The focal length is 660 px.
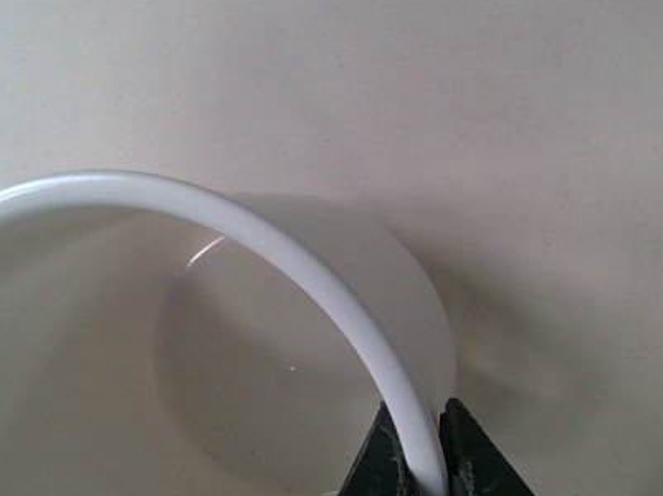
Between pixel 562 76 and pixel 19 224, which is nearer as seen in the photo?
pixel 19 224

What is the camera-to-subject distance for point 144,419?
165 millimetres

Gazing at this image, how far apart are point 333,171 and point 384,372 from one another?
11.1cm

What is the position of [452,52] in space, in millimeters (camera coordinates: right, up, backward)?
(33, 53, -179)

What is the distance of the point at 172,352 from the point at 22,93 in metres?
0.09

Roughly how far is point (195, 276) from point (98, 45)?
72 mm

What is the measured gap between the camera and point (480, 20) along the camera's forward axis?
0.586ft

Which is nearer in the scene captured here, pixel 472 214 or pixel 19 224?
pixel 19 224

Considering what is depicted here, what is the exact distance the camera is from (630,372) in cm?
17.2

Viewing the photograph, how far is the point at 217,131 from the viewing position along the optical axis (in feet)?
0.61

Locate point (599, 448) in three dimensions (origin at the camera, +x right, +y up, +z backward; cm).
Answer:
(7.3, -5.5, -17.2)

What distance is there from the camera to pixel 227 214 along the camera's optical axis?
7.8 centimetres

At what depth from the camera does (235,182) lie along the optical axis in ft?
0.61

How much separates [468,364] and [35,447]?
106 mm

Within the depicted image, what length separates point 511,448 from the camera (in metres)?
0.17

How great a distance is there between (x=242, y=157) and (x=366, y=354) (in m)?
0.12

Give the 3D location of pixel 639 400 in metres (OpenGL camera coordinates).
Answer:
(0.083, -0.041, -0.172)

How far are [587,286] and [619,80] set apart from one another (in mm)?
56

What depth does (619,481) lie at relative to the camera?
172 mm

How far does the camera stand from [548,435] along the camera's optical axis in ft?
0.57
